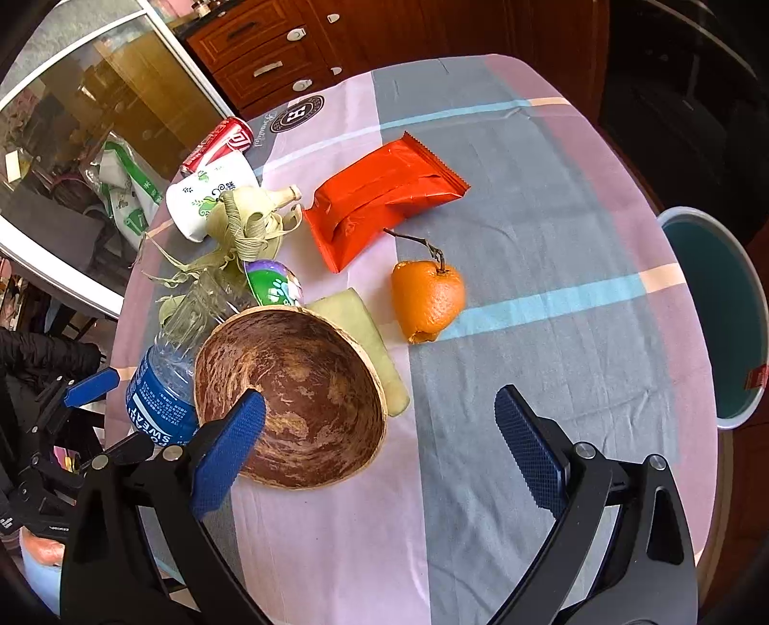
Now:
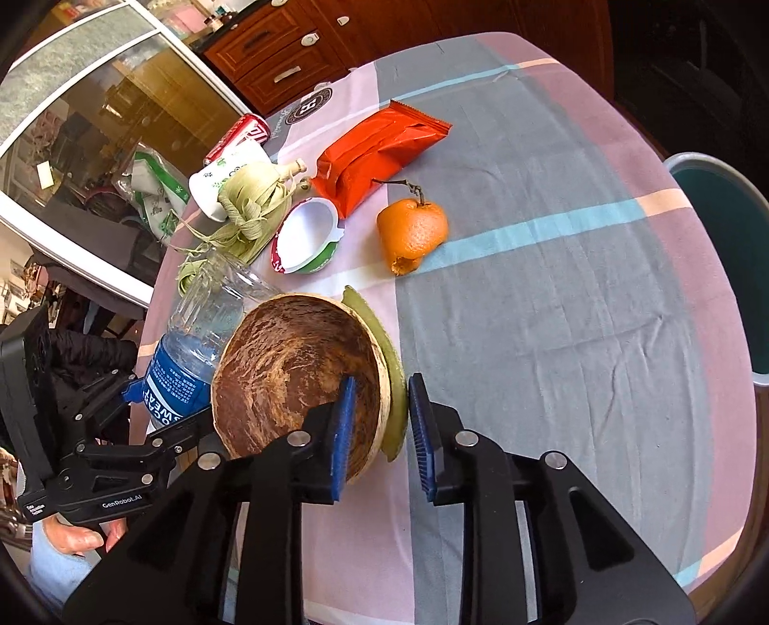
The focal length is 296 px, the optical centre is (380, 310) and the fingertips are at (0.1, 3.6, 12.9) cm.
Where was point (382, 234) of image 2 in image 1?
[398, 299]
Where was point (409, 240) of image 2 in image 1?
[431, 314]
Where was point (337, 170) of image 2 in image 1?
[338, 213]
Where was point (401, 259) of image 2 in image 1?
[420, 332]
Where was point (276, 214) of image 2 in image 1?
[269, 248]
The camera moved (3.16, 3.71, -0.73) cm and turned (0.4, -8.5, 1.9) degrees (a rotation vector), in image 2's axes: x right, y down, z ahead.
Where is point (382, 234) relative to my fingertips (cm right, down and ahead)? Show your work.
Match in image 1: (398, 299)
Lens distortion: small
Corrected for the turn = (398, 299) rotated by (-0.4, 8.5, -1.9) degrees = (442, 300)
Shift in y = 300 − 234 = 66 px
Pixels from centre = 300 − 310 = -10 px
Depth = (focal length × move down − pixels from centre × move ahead) ÷ shift = (296 × 3.71 − (-10) × (-0.73)) ÷ 66 = (1098.16 − 7.3) ÷ 66 = 1090.86 ÷ 66 = 16.5 cm
Right of the camera = (x − centre x) × depth ÷ focal length = (382 − 380) × 16.5 ÷ 296 = 0.1 cm
Down from the camera = (y − centre y) × depth ÷ focal length = (234 − 310) × 16.5 ÷ 296 = -4.2 cm
Offset = (right, down, depth) − fingertips = (0.1, -4.2, 16.5) − (0.1, 3.6, 12.9) = (0.0, -7.8, 3.6) cm
Between the fingers? no
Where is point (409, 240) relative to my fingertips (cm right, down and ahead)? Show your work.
Match in image 1: (431, 314)
Lens distortion: small
Corrected for the turn = (431, 314) rotated by (-0.4, 8.5, -1.9) degrees = (478, 314)
Shift in y = 314 − 240 = 74 px
Pixels from centre = 314 − 310 = 4 px
Depth = (focal length × move down − pixels from centre × move ahead) ÷ shift = (296 × 3.71 − 4 × (-0.73)) ÷ 74 = (1098.16 − (-2.92)) ÷ 74 = 1101.08 ÷ 74 = 14.9 cm
Right of the camera = (x − centre x) × depth ÷ focal length = (409 − 380) × 14.9 ÷ 296 = 1.5 cm
Down from the camera = (y − centre y) × depth ÷ focal length = (240 − 310) × 14.9 ÷ 296 = -3.5 cm
Offset = (right, down, depth) − fingertips = (1.5, -3.5, 14.9) − (0.1, 3.6, 12.9) = (1.4, -7.1, 2.0) cm
Between the fingers? no
